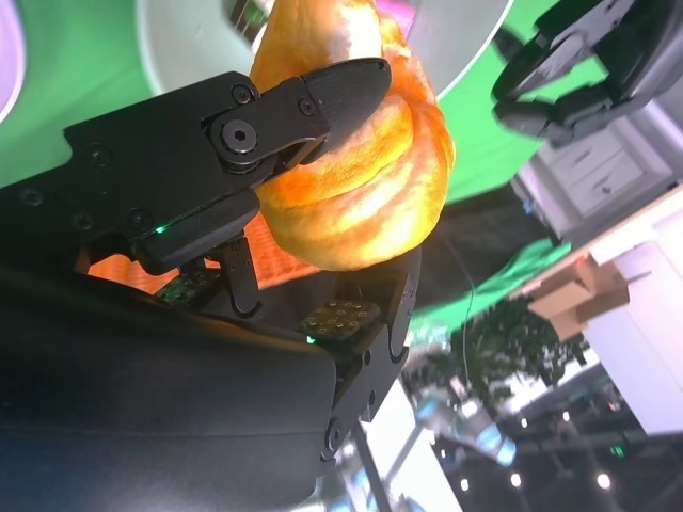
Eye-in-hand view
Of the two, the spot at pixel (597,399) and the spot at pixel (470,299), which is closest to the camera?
the spot at pixel (470,299)

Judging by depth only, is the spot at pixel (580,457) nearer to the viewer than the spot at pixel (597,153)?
no

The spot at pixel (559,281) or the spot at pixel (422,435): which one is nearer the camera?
the spot at pixel (422,435)

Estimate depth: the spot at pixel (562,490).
17.0ft

